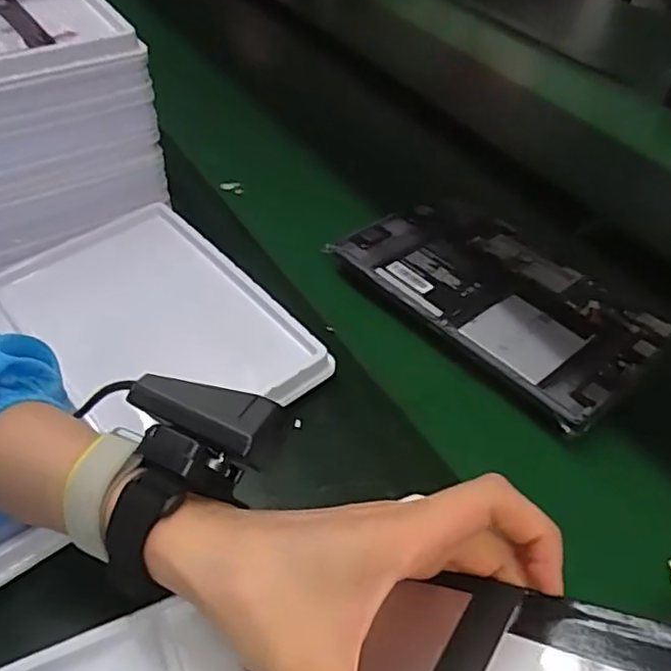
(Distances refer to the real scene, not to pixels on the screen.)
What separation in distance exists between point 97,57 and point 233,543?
38.4 centimetres

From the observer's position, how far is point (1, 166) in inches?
19.04

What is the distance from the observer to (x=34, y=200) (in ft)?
1.673

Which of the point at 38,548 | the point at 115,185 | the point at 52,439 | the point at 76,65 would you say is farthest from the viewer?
the point at 115,185

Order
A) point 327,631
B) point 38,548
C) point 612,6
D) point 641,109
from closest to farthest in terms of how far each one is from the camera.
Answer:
point 327,631 → point 38,548 → point 641,109 → point 612,6

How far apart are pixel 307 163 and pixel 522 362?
15.01 inches

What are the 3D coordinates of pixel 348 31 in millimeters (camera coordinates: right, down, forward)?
(21, -493, 1045)

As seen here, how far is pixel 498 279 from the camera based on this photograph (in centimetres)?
54.3

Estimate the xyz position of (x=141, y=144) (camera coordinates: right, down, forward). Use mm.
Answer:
(-163, -160, 536)

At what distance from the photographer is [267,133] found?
77.0 centimetres

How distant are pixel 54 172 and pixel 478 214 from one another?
373mm

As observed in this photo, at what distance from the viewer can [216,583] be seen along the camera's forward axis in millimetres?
242

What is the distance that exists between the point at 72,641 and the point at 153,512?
102 mm

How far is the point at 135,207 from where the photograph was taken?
561 millimetres

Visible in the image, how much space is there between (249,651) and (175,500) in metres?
0.067

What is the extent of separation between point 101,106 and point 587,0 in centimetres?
120.1

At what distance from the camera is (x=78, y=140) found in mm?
499

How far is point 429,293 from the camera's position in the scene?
528 millimetres

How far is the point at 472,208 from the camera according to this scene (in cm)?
62.1

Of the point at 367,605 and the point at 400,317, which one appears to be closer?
the point at 367,605

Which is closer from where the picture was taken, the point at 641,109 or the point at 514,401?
the point at 514,401

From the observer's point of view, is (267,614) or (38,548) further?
(38,548)

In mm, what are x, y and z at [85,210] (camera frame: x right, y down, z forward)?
(-211, -105, 536)
